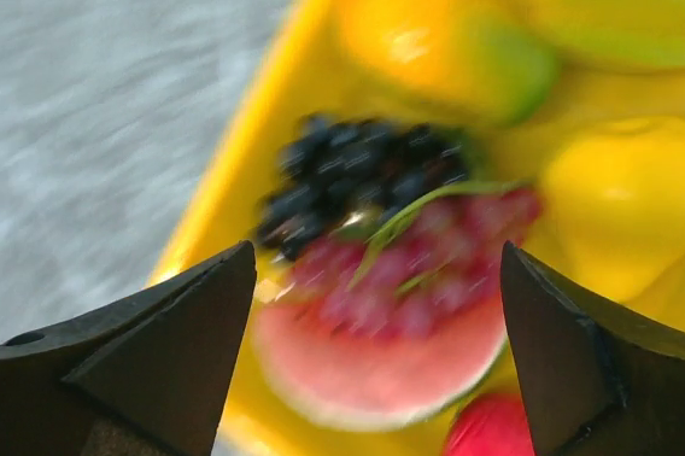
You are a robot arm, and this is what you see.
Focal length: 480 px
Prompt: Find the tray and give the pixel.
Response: (286, 93)

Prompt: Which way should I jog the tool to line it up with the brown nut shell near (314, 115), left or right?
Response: not in frame

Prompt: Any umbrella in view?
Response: nope

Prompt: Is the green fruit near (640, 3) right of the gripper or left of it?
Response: right

